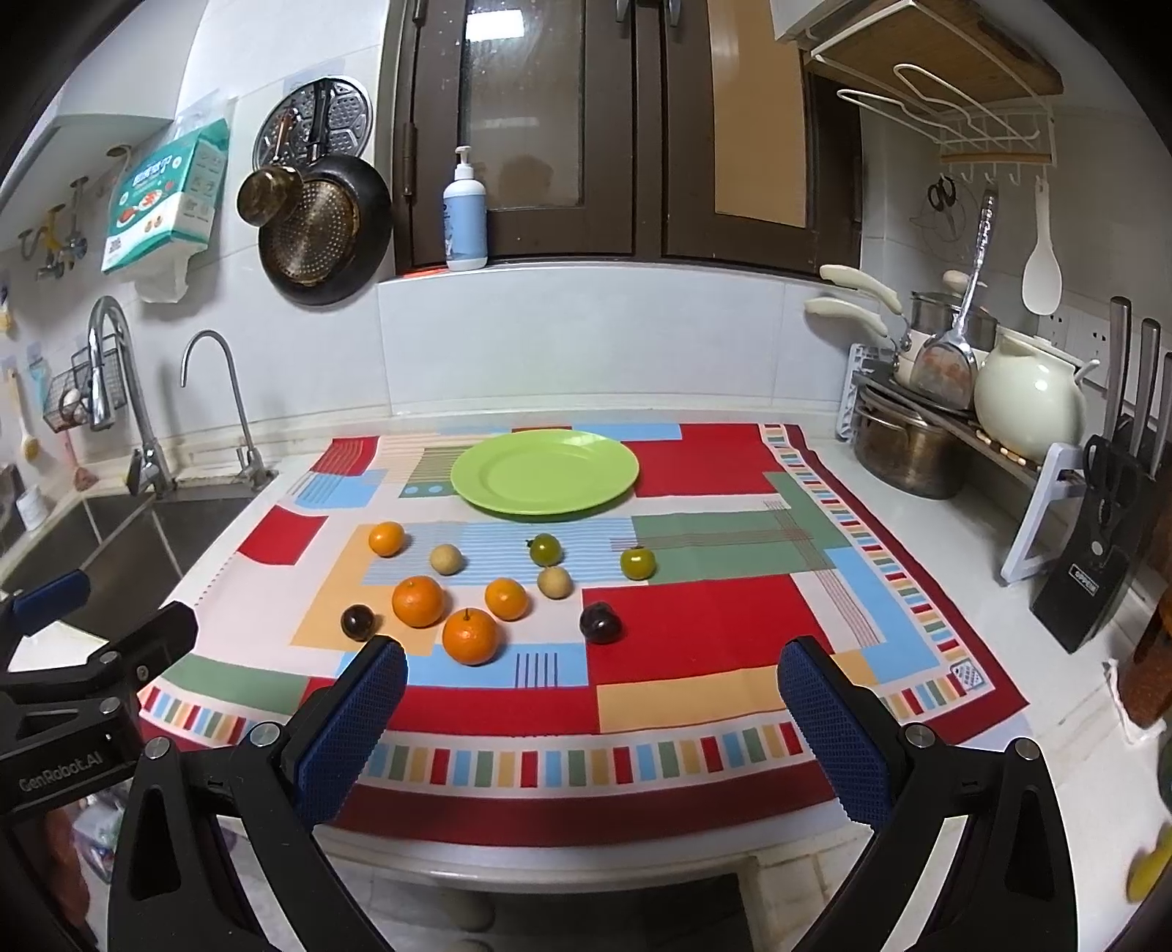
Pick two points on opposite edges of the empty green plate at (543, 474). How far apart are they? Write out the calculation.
True span: about 21.8 cm
Opposite edges: (450, 480), (639, 466)
Span in the image = sqrt((639 - 450)^2 + (480 - 466)^2) = 190 px
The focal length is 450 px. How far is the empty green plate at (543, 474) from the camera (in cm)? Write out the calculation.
Distance = focal length * true span / span in the image = 450 * 21.8 / 190 = 51.6 cm
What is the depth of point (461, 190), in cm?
47.8
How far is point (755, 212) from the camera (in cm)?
57.1
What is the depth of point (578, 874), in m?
0.17
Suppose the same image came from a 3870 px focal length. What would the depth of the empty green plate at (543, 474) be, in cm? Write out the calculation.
Distance = focal length * true span / span in the image = 3870 * 21.8 / 190 = 444.0 cm
